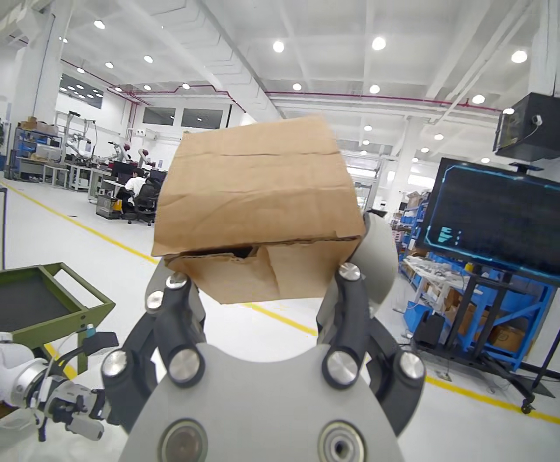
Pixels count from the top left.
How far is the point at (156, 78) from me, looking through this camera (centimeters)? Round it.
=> Approximately 571 cm.
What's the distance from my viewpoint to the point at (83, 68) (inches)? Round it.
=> Approximately 227 in.
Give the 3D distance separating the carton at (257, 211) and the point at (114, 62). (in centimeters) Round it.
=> Approximately 786 cm.
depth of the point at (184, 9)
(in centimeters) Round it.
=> Approximately 299 cm.
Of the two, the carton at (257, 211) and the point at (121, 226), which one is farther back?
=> The point at (121, 226).
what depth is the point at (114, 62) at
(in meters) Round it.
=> Approximately 5.22 m.
